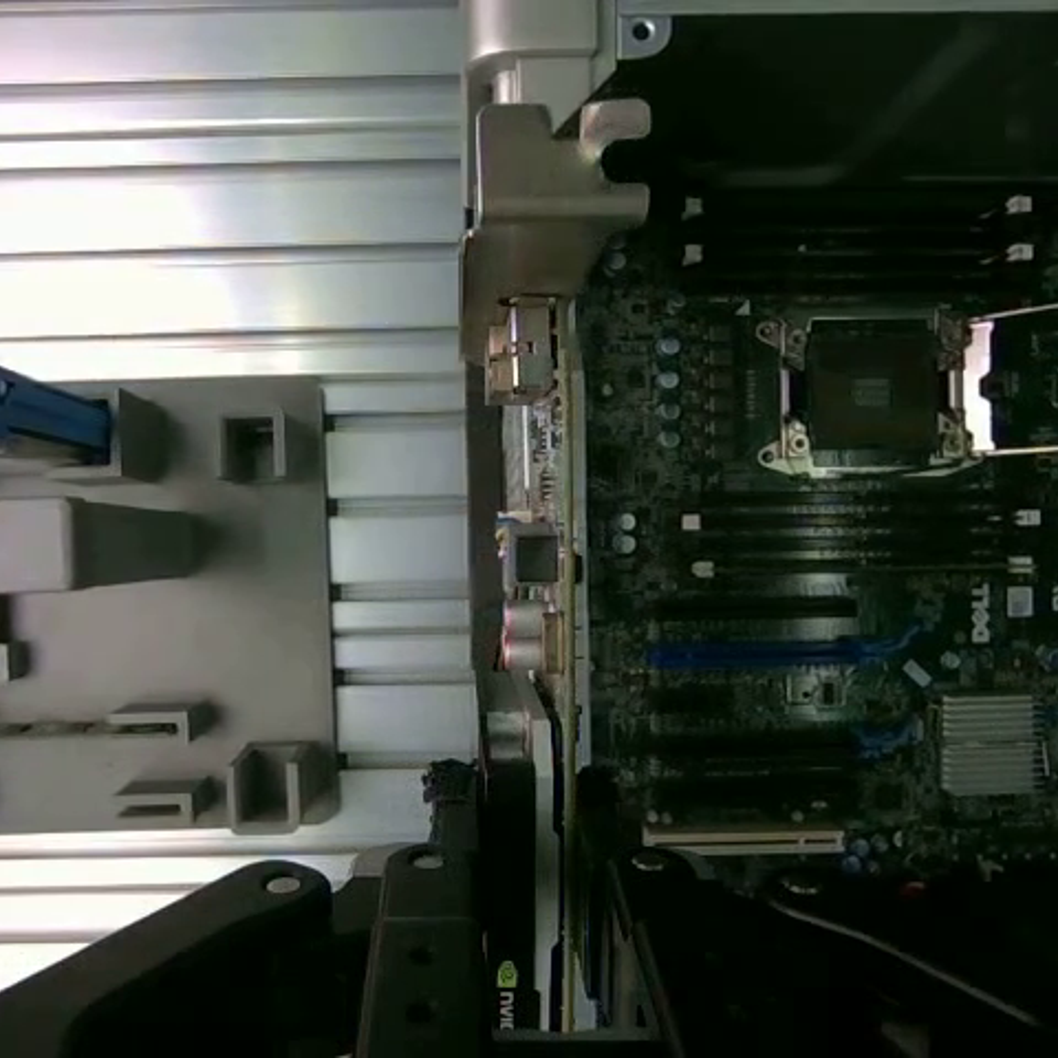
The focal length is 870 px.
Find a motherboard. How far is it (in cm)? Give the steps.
Pixel: (884, 472)
Endpoints: (879, 195), (879, 871)
Apparent span = 871 − 195 = 676 px
Real span ≈ 30.4 cm
Depth = focal length × real span / apparent span = 870 × 30.4 / 676 = 39.1 cm
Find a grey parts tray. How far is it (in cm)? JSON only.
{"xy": [95, 640], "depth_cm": 40.2}
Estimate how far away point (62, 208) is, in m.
0.41
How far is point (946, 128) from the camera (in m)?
0.34
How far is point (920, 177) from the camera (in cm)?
37.8
